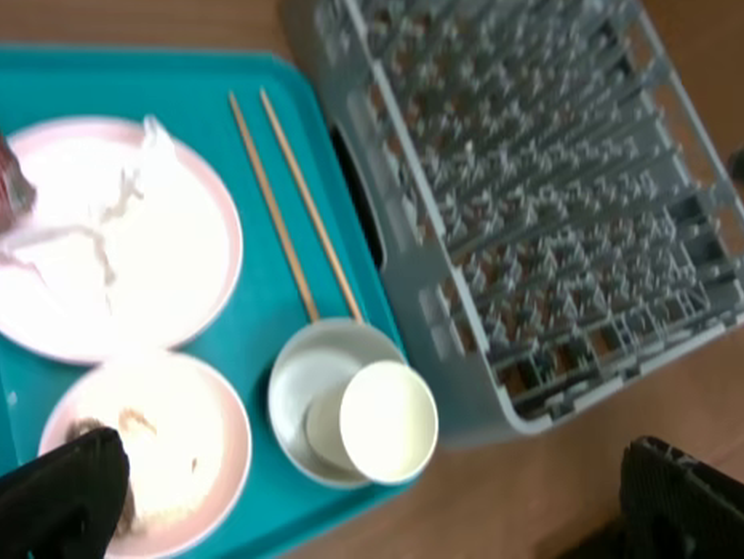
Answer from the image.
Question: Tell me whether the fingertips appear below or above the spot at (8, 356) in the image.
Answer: below

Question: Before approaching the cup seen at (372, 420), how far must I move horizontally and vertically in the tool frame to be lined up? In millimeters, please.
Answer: 2 mm left, 168 mm down

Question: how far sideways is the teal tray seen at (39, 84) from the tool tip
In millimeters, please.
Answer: 259 mm left

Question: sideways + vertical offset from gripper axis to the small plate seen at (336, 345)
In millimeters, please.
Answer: 32 mm left, 168 mm down

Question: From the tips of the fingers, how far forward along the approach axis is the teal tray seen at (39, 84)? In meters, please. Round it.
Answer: 0.35 m

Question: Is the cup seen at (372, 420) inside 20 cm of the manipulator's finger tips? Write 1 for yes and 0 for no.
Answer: 0

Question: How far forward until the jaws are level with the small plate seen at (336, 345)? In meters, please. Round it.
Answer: 0.28 m

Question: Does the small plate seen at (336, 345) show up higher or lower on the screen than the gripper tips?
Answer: higher

